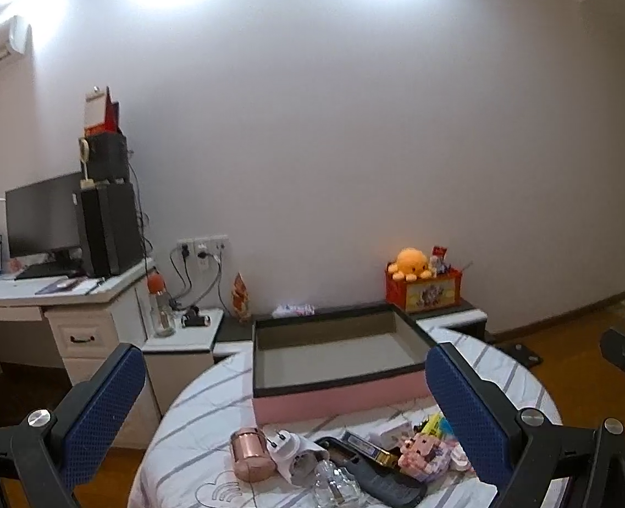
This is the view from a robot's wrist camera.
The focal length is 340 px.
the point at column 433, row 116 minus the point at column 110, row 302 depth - 19.6 inches.
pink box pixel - column 335, row 394
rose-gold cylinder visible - Yep.
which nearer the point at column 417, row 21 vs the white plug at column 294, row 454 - The white plug at column 294, row 454.
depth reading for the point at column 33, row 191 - 47.8 inches.
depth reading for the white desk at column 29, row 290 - 40.0 inches.
